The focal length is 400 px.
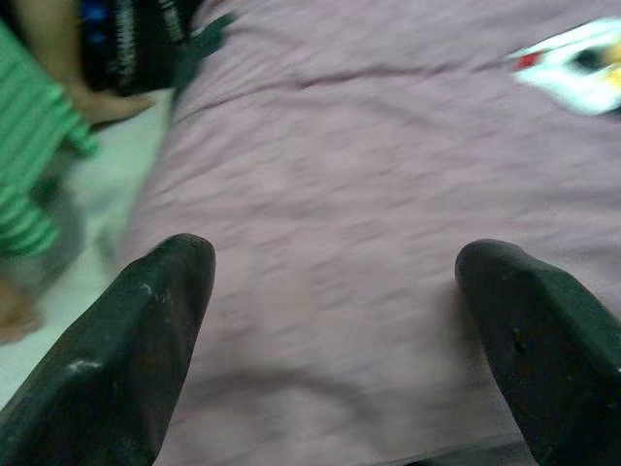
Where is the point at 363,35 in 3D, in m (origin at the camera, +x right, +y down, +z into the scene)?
(0.031, -0.124, 0.248)

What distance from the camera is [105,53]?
38.10 inches

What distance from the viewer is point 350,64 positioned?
0.737ft

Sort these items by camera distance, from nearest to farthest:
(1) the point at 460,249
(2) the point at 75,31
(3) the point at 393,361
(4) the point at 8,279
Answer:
(3) the point at 393,361 → (1) the point at 460,249 → (4) the point at 8,279 → (2) the point at 75,31

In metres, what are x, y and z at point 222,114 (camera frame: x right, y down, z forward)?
(-0.050, -0.066, 0.218)

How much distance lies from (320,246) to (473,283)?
2.18 inches

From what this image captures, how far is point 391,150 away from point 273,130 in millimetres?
61

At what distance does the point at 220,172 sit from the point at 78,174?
2.768 feet

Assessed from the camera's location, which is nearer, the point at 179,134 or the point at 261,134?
the point at 261,134

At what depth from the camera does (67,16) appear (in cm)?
79.8

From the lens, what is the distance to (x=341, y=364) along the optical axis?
10.4 cm

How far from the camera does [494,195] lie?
14.6 cm

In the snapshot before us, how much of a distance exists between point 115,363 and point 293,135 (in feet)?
0.49

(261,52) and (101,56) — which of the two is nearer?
(261,52)

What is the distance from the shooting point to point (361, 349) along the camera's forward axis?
0.10 meters

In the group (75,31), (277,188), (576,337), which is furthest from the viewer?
(75,31)

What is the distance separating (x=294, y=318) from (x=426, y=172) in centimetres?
8.5

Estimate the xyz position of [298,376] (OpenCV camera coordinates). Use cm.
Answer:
(-0.4, 3.9, 10.6)

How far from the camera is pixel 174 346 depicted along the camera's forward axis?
0.08m

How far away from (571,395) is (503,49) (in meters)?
0.21

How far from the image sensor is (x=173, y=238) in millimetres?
94

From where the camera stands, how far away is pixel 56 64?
0.82 m

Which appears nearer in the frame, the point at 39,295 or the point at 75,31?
the point at 39,295
